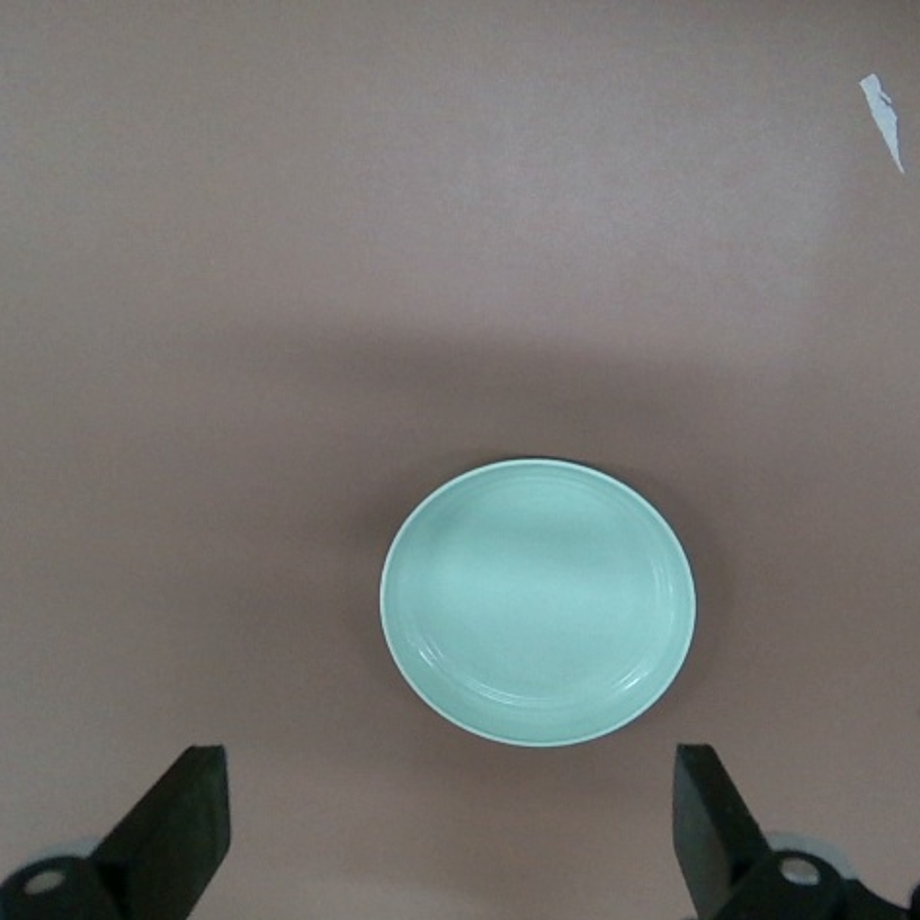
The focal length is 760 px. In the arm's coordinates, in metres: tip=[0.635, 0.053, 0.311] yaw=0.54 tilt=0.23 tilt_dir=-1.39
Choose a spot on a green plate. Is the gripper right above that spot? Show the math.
Green plate: at (538, 603)
Spot straight below the gripper: (525, 421)
Offset right in the image ≈ 0.008 m
Offset up in the image ≈ -0.119 m
Image right, in the arm's axes = (cos(yaw), sin(yaw)) = (cos(0.54), sin(0.54)) = (0.858, 0.514)
Image up, in the arm's axes = (-sin(yaw), cos(yaw)) = (-0.514, 0.858)
Move = offset right * image right + offset up * image up = 0.008 * (0.858, 0.514) + (-0.119) * (-0.514, 0.858) = (0.068, -0.098) m
Goal = tip + move = (0.635, 0.053) + (0.068, -0.098) = (0.703, -0.045) m
Distance to move = sqrt(0.068^2 + (-0.098)^2) = 0.119 m
Lined up (within 0.02 m)? 0.119 >= 0.02, so no
